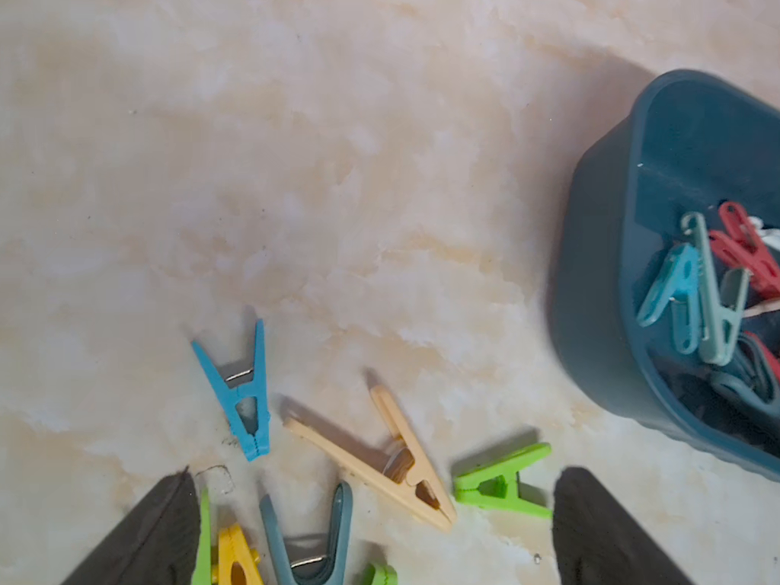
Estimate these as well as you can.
If the picture were gradually cropped from its left side, which of the red clothespin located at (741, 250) or the green peg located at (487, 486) would survive longer?
the red clothespin
If someone accidentally deleted half the image and the red clothespin survived, which half went, right or left?
left
Cropping in from just one edge, from which edge, bottom or top, would the red clothespin survive longer than the green peg?
bottom
Rotating the picture 90 degrees counterclockwise, which would sit farther left, the green peg or the red clothespin?
the red clothespin
